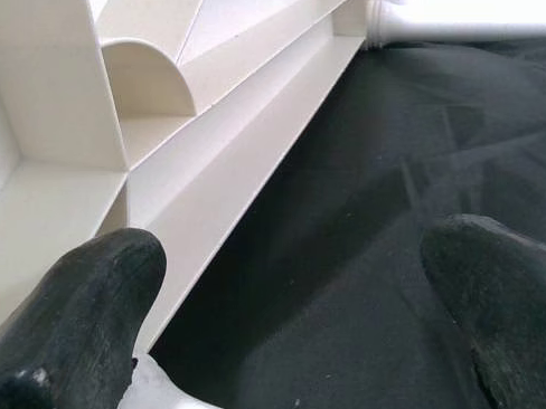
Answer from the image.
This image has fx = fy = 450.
[INFO] point-to-point distance the spot at pixel column 443, row 262–the spot at pixel column 118, row 305 (cm): 6.2
[INFO] the spot at pixel column 193, row 106 / the spot at pixel column 90, row 352 distance (cm): 8.8
[INFO] estimated depth of the spot at pixel column 118, row 305 (cm): 7.6
[INFO] the spot at pixel column 193, row 106 z-depth (cm): 13.6
[INFO] Euclidean the spot at pixel column 114, row 267–the spot at pixel column 26, row 177 (cm): 5.6
[INFO] the spot at pixel column 26, row 177 or the spot at pixel column 90, row 352 in front: spot at pixel column 90, row 352
[INFO] camera range to the spot at pixel column 114, row 267 (cm): 7.5
